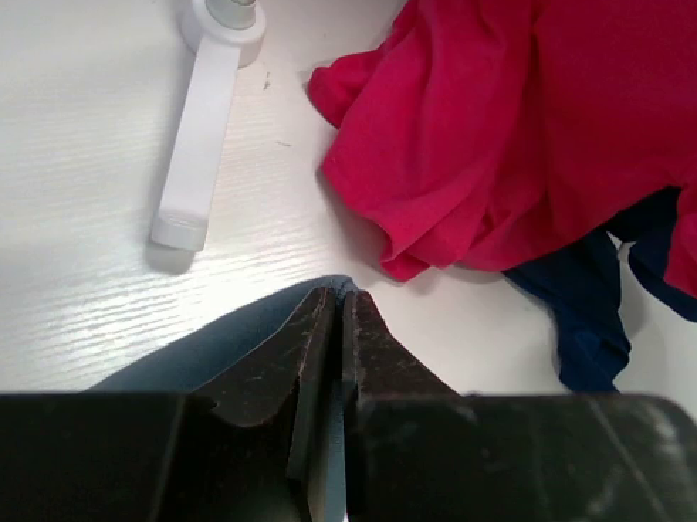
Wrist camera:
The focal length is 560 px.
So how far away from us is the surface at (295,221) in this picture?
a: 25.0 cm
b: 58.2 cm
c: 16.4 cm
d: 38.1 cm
d: 38.1 cm
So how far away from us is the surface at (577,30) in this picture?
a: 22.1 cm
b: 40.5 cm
b: 40.5 cm
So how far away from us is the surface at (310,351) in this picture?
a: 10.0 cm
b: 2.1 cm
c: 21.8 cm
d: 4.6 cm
a: 10.0 cm
